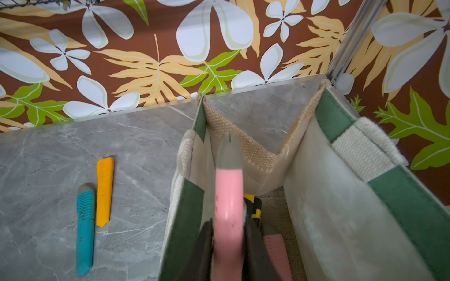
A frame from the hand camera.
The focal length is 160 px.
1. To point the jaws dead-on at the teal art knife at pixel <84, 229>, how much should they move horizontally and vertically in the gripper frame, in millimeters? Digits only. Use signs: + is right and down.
-266, 187
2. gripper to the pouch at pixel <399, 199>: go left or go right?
right
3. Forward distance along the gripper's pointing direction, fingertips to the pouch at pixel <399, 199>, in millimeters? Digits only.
21
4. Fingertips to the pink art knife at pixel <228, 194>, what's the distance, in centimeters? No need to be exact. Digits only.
3
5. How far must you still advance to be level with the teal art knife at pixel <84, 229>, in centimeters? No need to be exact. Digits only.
13
